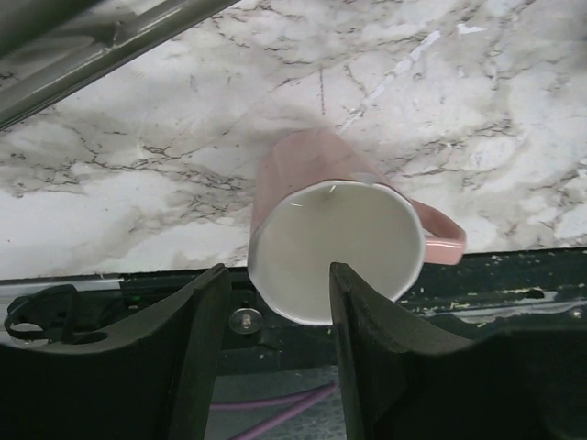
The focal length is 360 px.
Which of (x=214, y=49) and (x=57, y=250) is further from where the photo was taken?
(x=57, y=250)

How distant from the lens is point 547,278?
1.131ft

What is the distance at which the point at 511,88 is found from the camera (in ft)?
0.82

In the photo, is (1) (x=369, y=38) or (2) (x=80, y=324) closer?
(1) (x=369, y=38)

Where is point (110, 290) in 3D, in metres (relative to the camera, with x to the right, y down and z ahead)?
(-0.152, 0.053, 0.291)

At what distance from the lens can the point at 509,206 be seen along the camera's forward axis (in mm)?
298

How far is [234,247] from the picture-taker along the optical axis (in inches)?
11.37

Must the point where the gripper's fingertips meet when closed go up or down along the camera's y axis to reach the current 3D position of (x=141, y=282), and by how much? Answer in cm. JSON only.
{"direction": "down", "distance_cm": 2.9}

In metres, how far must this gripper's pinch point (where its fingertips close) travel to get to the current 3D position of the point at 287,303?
0.04

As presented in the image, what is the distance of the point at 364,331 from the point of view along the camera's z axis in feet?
0.26

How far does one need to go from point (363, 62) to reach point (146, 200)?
178 millimetres

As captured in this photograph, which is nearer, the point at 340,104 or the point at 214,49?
the point at 214,49

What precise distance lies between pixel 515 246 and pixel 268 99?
25.2cm

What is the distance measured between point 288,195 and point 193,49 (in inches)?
5.19

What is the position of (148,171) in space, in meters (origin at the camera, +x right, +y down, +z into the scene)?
(-0.104, -0.037, 0.251)

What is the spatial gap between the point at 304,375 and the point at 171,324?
317 mm

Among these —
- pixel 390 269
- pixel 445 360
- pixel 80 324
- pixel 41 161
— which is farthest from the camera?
pixel 80 324

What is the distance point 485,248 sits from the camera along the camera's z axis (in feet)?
1.04

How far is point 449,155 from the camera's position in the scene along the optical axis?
0.884 ft

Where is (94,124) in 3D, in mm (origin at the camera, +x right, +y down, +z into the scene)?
(-131, -65, 231)

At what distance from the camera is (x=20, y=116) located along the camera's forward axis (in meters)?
0.22

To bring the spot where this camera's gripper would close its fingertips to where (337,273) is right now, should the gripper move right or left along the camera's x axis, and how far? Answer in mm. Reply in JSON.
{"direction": "right", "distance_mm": 22}

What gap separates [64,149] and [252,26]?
147 millimetres

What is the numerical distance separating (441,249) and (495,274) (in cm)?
19.0

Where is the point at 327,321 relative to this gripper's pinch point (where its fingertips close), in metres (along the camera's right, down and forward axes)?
(0.023, 0.031, 0.036)

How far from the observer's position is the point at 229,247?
0.944 feet

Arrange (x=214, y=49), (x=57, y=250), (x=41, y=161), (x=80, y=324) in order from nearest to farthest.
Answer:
(x=214, y=49) < (x=41, y=161) < (x=57, y=250) < (x=80, y=324)
